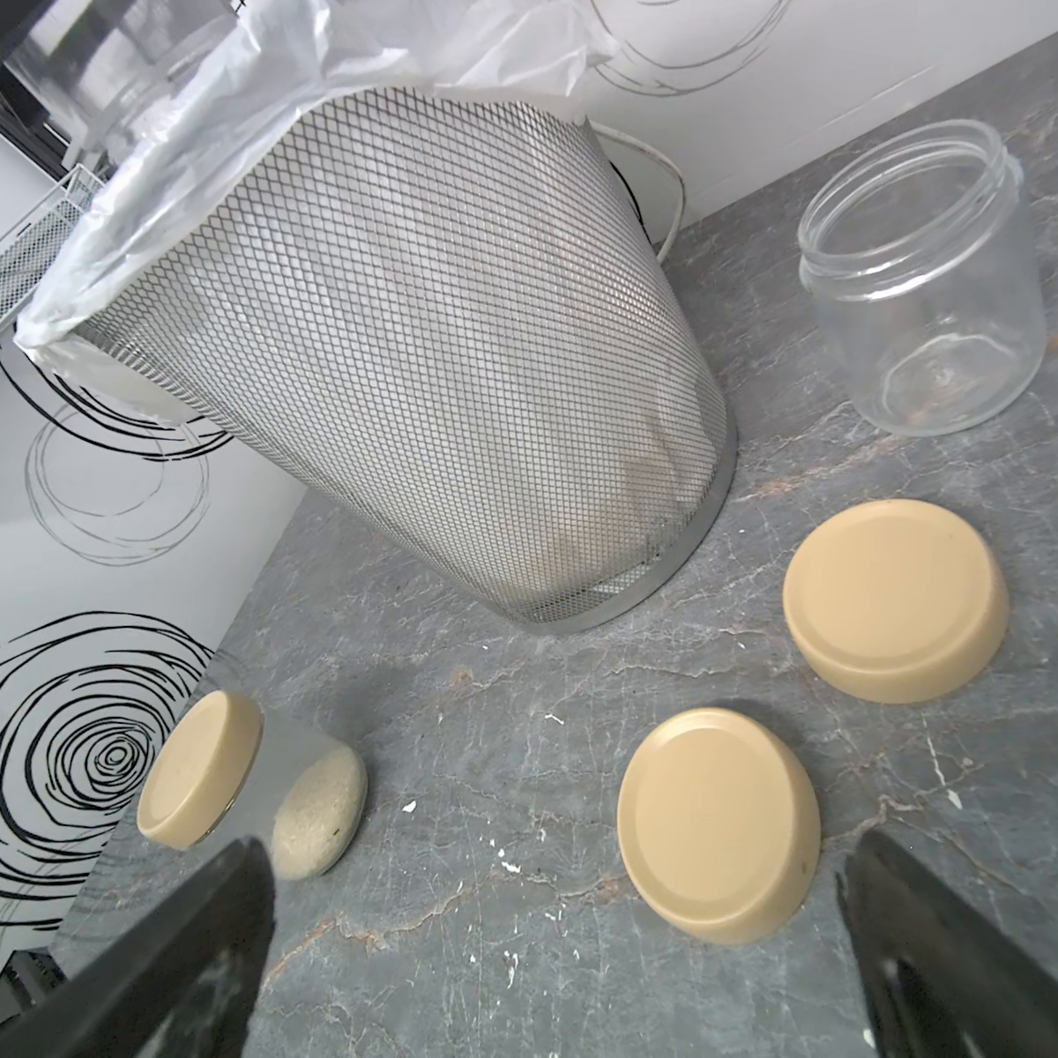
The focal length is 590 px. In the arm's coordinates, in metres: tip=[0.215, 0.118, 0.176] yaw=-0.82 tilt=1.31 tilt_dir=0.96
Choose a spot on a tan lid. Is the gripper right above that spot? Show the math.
Tan lid: pixel (716, 791)
Spot straight below the gripper: (883, 1010)
Offset right in the picture ≈ -0.037 m
Offset up in the picture ≈ 0.069 m
Picture right, in the arm's axes = (cos(yaw), sin(yaw)) = (cos(-0.82), sin(-0.82)) = (0.682, -0.731)
Picture up, in the arm's axes = (-sin(yaw), cos(yaw)) = (0.731, 0.682)
Move = offset right × picture right + offset up × picture up = -0.037 × (0.682, -0.731) + 0.069 × (0.731, 0.682) = (0.025, 0.074) m
Target = tip + move = (0.215, 0.118) + (0.025, 0.074) = (0.240, 0.192) m
Distance to move = √(0.025² + 0.074²) = 0.078 m
Lined up (within 0.02 m)? 0.078 ≥ 0.02, so no
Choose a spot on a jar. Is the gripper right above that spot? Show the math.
Jar: pixel (916, 240)
Spot straight below the gripper: (883, 1010)
Offset right in the picture ≈ 0.113 m
Offset up in the picture ≈ 0.197 m
Picture right, in the arm's axes = (cos(yaw), sin(yaw)) = (cos(-0.82), sin(-0.82)) = (0.682, -0.731)
Picture up, in the arm's axes = (-sin(yaw), cos(yaw)) = (0.731, 0.682)
Move = offset right × picture right + offset up × picture up = 0.113 × (0.682, -0.731) + 0.197 × (0.731, 0.682) = (0.221, 0.052) m
Target = tip + move = (0.215, 0.118) + (0.221, 0.052) = (0.436, 0.170) m
Distance to move = √(0.221² + 0.052²) = 0.227 m
Lined up (within 0.02 m)? 0.227 ≥ 0.02, so no
